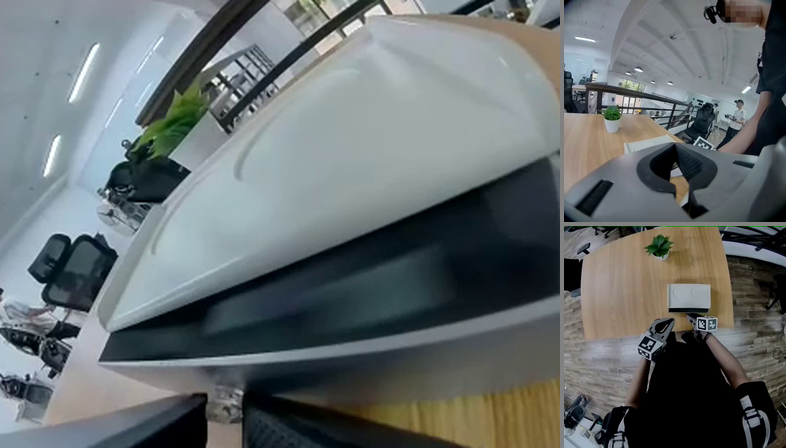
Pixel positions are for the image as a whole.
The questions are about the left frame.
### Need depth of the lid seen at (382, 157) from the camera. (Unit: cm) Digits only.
6.9

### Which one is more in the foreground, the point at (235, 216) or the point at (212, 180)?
point at (235, 216)

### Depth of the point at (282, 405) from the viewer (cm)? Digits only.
8.0

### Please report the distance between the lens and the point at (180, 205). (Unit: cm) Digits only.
19.9

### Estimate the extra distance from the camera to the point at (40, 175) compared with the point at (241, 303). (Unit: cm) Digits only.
396.4

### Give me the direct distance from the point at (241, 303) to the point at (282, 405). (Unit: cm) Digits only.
4.4

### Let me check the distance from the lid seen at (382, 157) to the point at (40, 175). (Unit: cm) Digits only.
678.0

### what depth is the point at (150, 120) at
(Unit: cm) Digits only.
81.2

